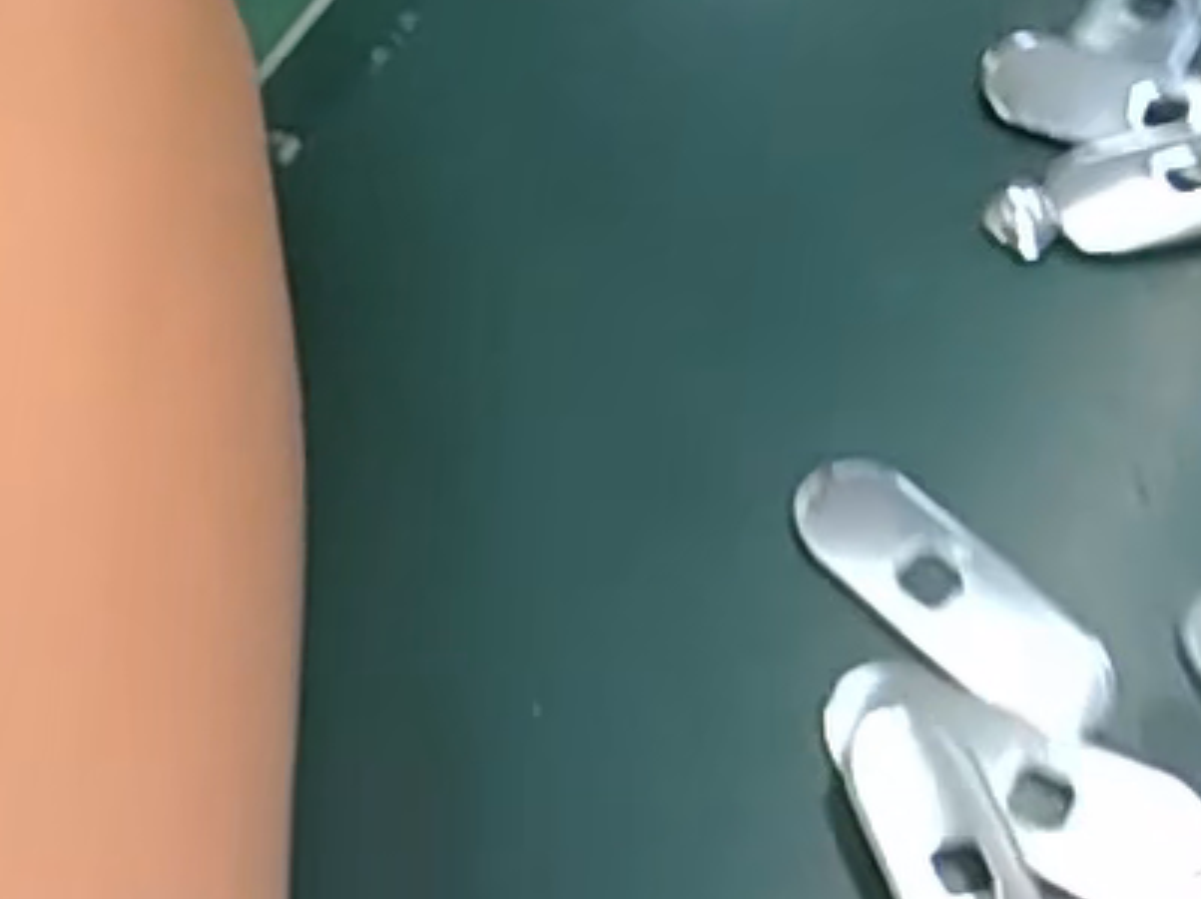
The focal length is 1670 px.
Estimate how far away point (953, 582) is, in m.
0.233
